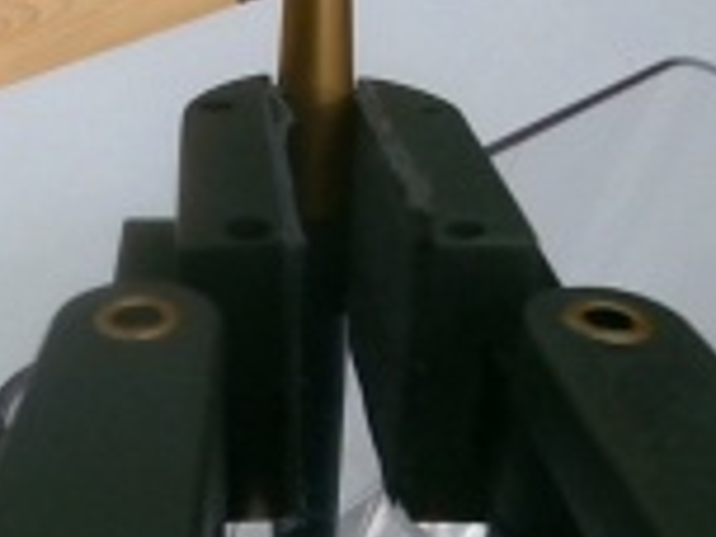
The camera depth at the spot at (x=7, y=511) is 5.9 centimetres.
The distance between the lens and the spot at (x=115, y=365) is 7.3 centimetres.
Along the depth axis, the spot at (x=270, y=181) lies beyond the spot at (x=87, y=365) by 2.3 centimetres.
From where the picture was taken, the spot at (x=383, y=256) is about 9.7 centimetres away.
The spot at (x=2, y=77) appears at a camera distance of 32.0 centimetres.
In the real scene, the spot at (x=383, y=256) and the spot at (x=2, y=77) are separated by 25.8 centimetres, point to point.
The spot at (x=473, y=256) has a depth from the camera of 8.6 centimetres.
